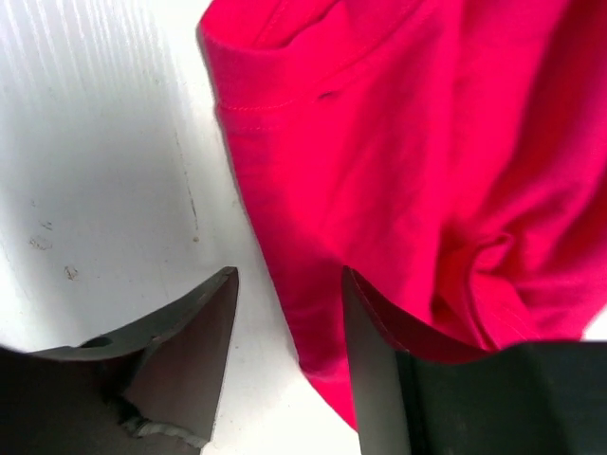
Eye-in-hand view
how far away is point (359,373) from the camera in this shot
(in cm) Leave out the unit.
9.9
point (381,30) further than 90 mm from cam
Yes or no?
Yes
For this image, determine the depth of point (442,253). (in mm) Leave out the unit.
161
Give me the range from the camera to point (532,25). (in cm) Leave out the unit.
11.8
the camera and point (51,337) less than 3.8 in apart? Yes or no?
No
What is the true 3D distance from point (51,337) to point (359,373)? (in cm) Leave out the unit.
12.8
